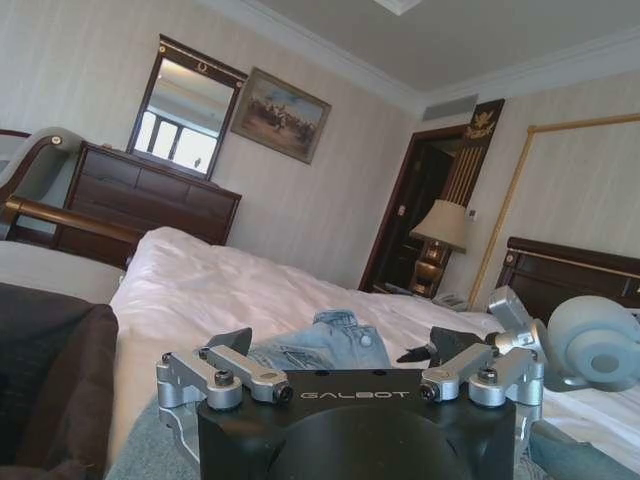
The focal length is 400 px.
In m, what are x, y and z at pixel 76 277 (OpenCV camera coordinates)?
(-0.757, 0.102, 1.211)

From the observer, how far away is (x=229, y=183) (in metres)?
3.59

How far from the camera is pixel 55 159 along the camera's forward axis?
2744 mm

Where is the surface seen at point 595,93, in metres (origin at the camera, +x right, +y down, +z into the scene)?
(1.685, -0.929, 2.405)

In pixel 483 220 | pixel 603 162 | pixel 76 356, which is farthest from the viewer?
pixel 483 220

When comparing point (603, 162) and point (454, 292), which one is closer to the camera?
point (603, 162)

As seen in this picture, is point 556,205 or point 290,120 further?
point 290,120

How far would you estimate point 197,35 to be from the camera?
3298mm

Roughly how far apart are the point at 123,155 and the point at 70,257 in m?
1.68

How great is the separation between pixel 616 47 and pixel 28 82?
13.236 feet

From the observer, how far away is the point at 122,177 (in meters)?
2.85

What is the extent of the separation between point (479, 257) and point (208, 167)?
2355 millimetres

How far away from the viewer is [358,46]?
355.6cm

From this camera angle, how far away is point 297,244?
391.8 cm

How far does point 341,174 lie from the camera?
3.96 metres

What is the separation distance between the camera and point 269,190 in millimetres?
3732

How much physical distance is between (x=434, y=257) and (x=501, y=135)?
1070mm

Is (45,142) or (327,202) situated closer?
(45,142)

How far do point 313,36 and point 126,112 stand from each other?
1780 millimetres

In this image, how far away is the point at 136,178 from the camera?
288.2cm

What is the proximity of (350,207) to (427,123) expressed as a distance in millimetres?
1142

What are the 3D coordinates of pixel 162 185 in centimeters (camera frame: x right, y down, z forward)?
(-119.2, -44.4, 295.5)

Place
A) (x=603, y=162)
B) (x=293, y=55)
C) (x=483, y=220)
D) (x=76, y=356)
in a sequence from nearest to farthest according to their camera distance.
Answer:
(x=76, y=356) → (x=603, y=162) → (x=483, y=220) → (x=293, y=55)
